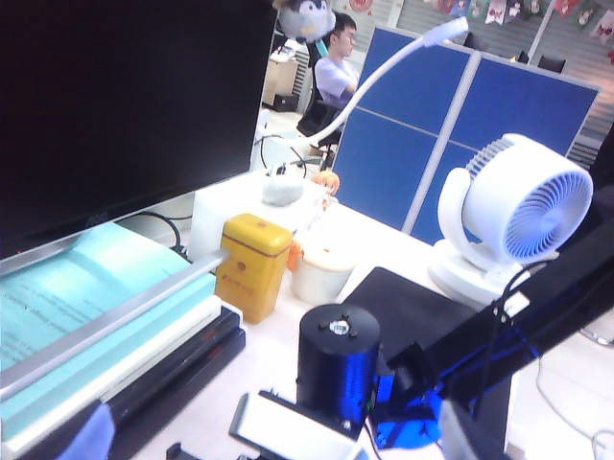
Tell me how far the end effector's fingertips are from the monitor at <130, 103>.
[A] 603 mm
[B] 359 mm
[B] 359 mm

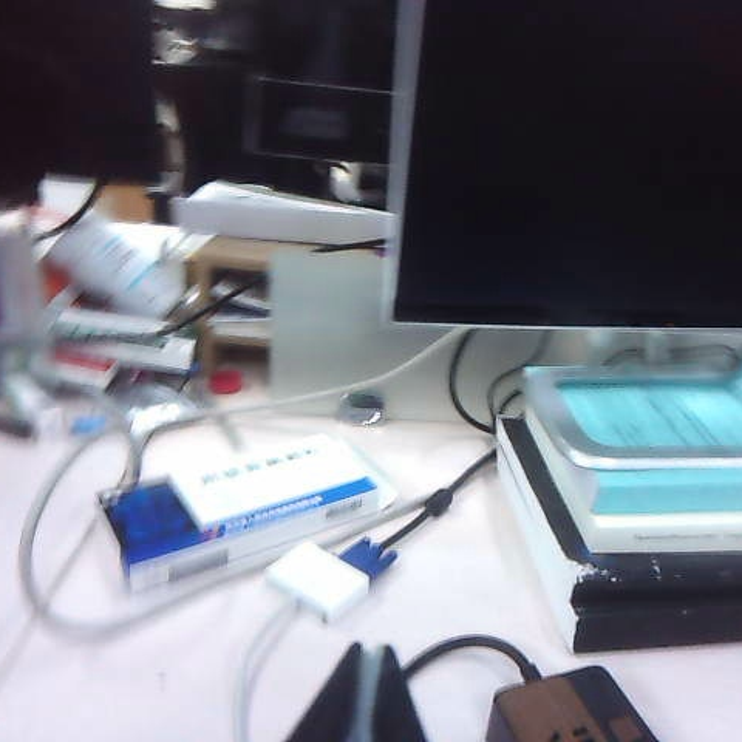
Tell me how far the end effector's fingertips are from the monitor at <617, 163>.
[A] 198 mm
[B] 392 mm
[B] 392 mm

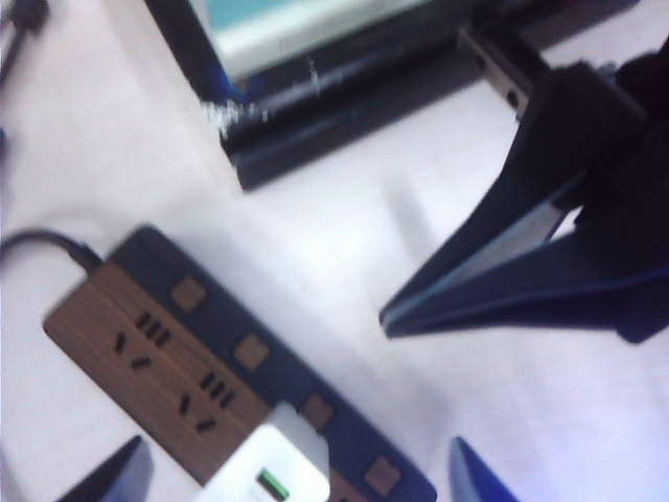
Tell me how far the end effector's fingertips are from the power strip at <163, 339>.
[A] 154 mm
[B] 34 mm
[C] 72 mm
[A] 154 mm

